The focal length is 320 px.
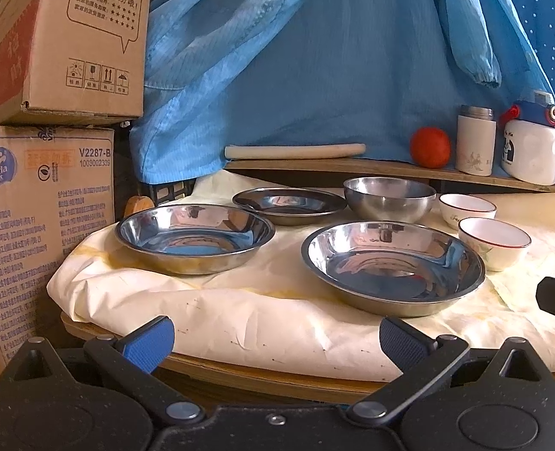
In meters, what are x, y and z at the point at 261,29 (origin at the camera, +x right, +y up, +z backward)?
(-0.020, 0.262, -0.368)

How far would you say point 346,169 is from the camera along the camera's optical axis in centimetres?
48.4

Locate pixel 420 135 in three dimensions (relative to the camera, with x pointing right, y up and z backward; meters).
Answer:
(0.226, 0.144, -0.457)

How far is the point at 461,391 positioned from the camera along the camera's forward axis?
0.194 ft

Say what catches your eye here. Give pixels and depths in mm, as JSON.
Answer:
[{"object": "cream cloth", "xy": [256, 311], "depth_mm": 205}, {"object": "table", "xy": [231, 368], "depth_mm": 182}]

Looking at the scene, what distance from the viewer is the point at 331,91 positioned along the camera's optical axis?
51.1 centimetres

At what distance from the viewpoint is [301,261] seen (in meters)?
0.300

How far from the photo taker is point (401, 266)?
0.926 feet

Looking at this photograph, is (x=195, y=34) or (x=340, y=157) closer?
(x=195, y=34)

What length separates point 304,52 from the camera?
49.0cm

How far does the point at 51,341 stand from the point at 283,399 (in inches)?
10.07

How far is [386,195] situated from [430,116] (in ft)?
0.583

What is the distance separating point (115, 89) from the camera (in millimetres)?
291

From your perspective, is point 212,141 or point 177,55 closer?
point 177,55

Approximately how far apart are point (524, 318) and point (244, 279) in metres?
0.231

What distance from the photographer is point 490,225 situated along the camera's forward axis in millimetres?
321

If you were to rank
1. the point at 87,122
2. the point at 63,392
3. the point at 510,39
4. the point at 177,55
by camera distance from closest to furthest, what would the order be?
the point at 63,392, the point at 87,122, the point at 177,55, the point at 510,39
